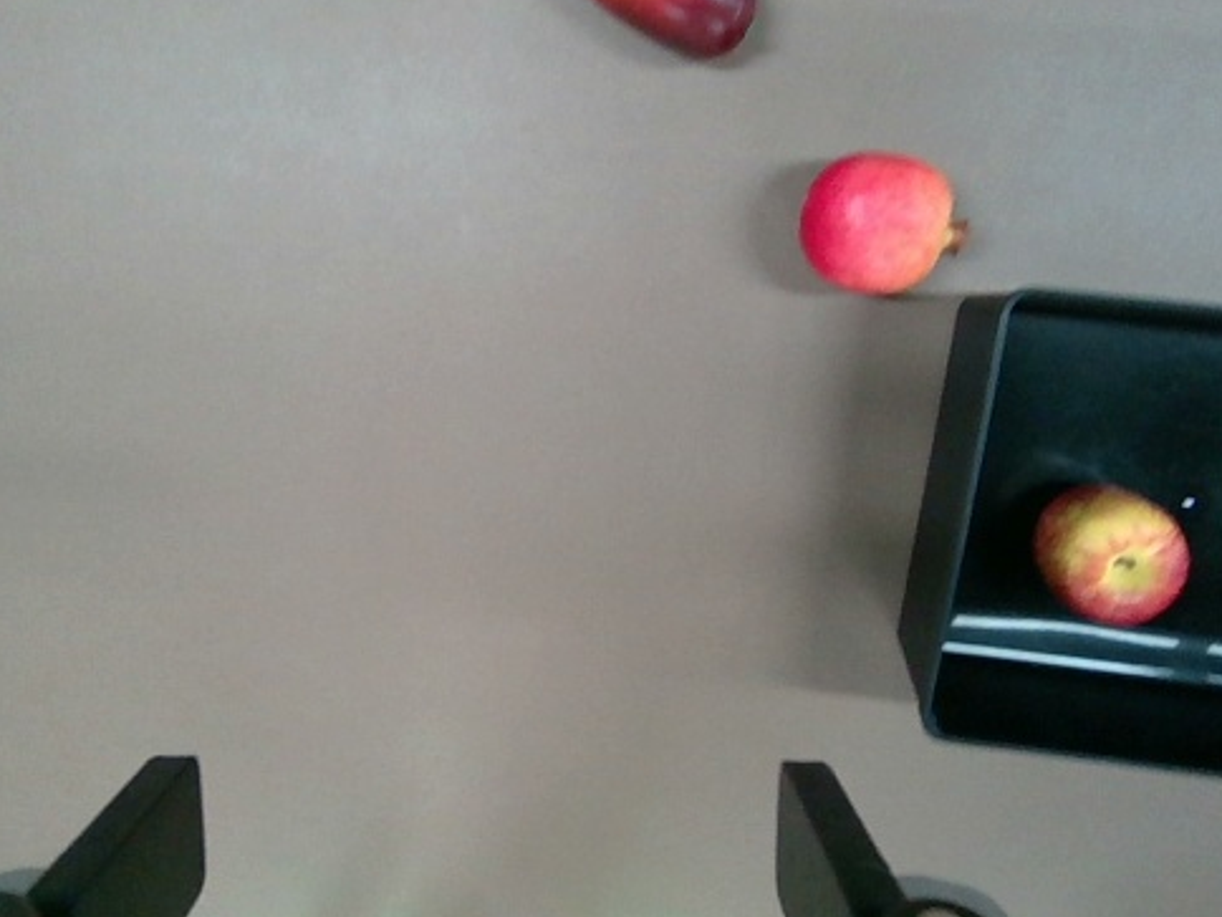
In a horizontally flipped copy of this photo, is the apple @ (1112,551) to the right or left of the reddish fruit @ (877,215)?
Left.

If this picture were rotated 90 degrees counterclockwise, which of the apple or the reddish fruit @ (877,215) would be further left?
The reddish fruit.

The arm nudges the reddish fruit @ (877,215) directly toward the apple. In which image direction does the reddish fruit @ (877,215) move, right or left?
Right.

